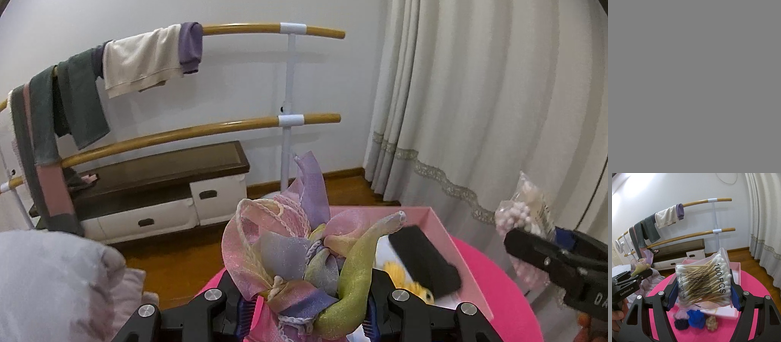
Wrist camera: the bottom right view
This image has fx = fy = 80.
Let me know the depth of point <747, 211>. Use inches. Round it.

approx. 45 inches

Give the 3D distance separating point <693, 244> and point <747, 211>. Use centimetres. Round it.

approx. 127 centimetres

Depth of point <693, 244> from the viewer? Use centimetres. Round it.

approx. 141 centimetres

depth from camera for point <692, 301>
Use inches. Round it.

approx. 4 inches

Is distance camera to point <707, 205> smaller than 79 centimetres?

no

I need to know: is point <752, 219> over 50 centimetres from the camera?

yes

